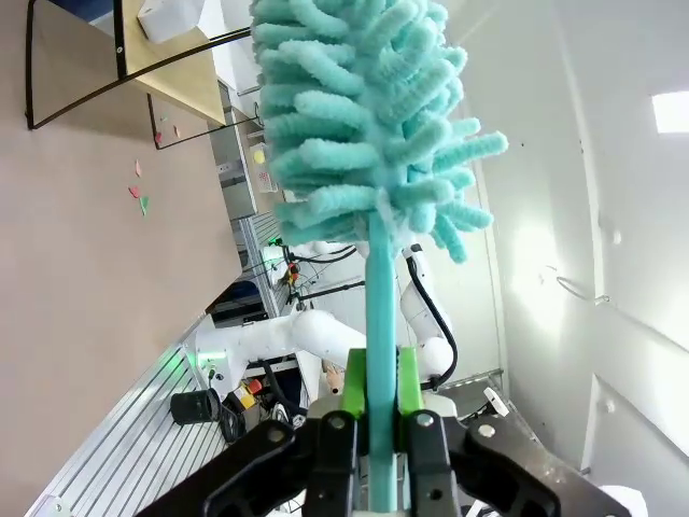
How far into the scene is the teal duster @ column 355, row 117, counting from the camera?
0.11 m
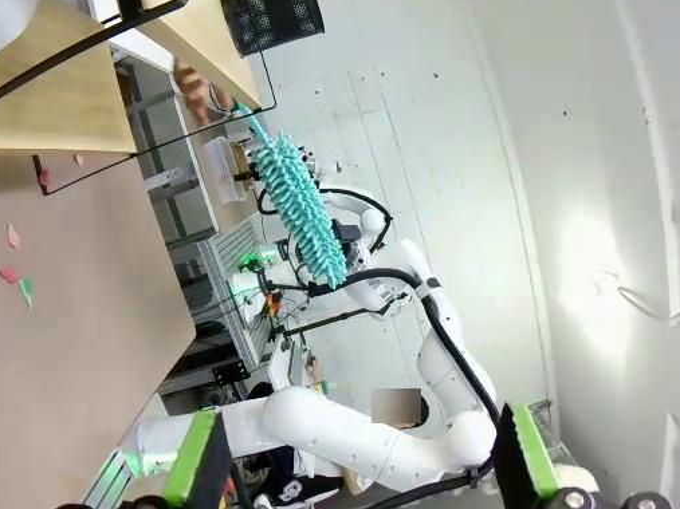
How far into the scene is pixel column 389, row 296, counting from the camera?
1.04 m
